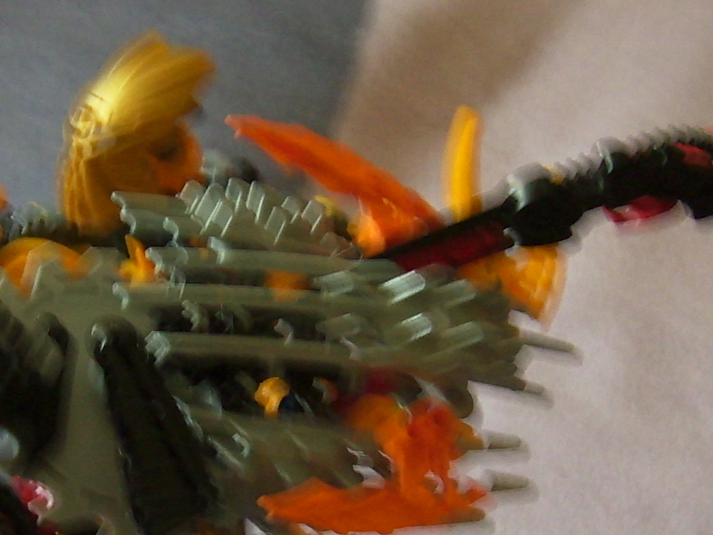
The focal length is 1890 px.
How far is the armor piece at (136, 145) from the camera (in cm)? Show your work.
Opposite edges: (122, 48), (122, 231)
Physical size ≈ 4.5 cm
Size in the image = 231 - 48 = 183 px
Depth = focal length × physical size / size in the image = 1890 × 4.5 / 183 = 46.5 cm
